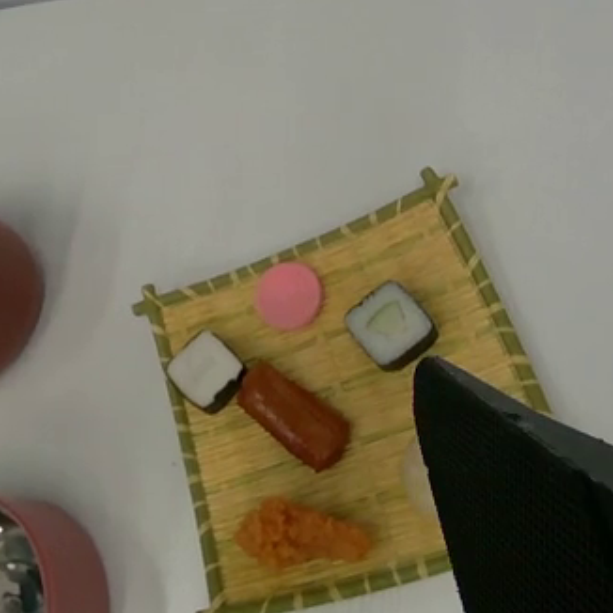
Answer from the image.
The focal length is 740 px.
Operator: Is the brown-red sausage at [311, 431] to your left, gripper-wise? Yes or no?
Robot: no
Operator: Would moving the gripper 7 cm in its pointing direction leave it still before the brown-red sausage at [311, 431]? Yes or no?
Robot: yes
